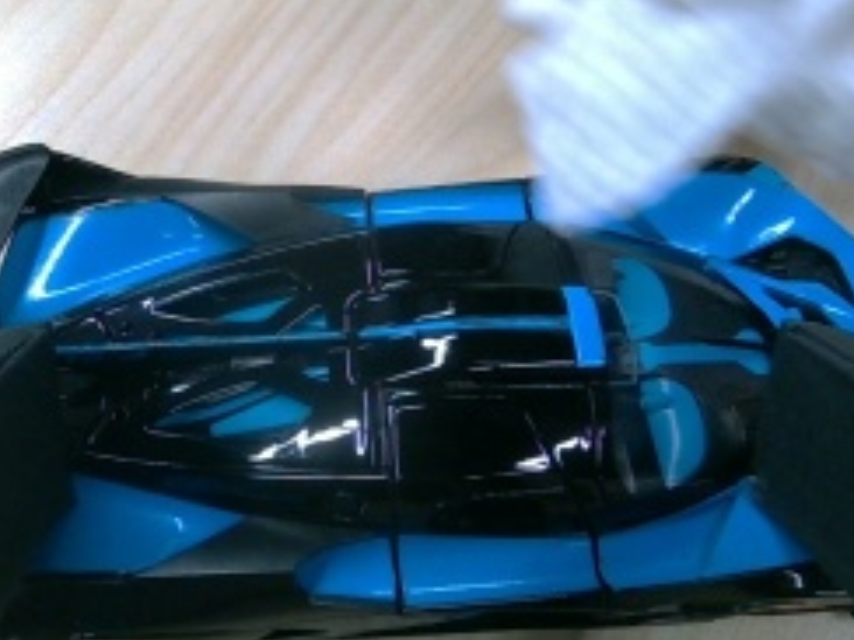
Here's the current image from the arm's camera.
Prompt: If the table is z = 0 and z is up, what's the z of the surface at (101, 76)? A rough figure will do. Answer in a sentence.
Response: Its height is 0 centimetres.

